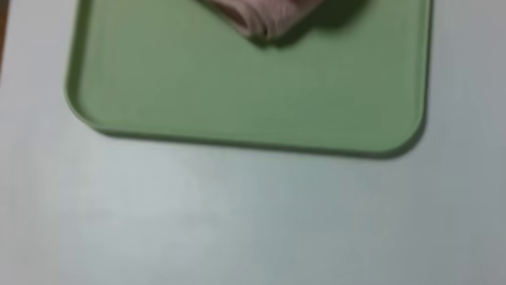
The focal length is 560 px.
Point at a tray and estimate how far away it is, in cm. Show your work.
Position in the image: (247, 89)
Edge pixels: (71, 43), (427, 65)
Size in the image = sqrt((427 - 71)**2 + (65 - 43)**2) = 357 px
Physical size ~ 25.8 cm
Distance from the camera = focal length * physical size / size in the image = 560 * 25.8 / 357 = 40.5 cm
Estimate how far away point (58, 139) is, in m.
0.404
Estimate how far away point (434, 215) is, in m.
0.388
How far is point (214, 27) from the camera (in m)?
0.411
